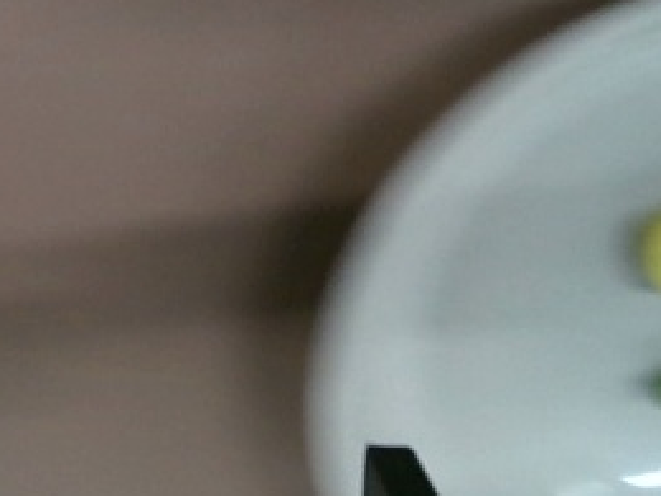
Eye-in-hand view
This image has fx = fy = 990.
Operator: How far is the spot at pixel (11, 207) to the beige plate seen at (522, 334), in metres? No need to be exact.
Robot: ~0.13 metres
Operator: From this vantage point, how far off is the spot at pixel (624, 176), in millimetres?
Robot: ~256 millimetres
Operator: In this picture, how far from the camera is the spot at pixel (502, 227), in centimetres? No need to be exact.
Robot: ~26 centimetres
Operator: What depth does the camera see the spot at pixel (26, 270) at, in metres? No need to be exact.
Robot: ~0.24 metres
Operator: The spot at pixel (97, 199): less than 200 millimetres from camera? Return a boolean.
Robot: false
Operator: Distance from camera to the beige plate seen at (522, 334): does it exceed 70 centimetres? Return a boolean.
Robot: false
